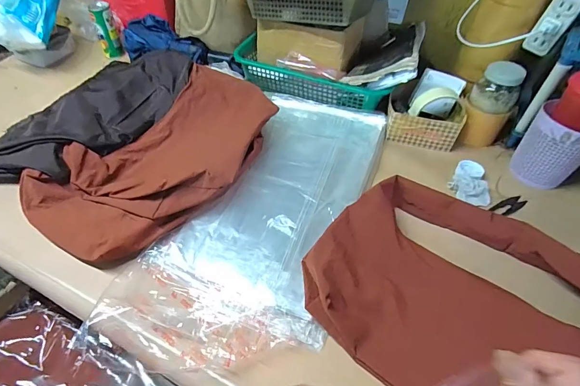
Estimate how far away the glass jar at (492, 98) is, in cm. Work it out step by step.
Edge pixels: (514, 62), (466, 145)
True size ~ 17.4 cm
Size in the image = sqrt((514 - 466)**2 + (145 - 62)**2) = 96 px
Focal length ~ 350 px
Depth = focal length * true size / size in the image = 350 * 17.4 / 96 = 63.4 cm
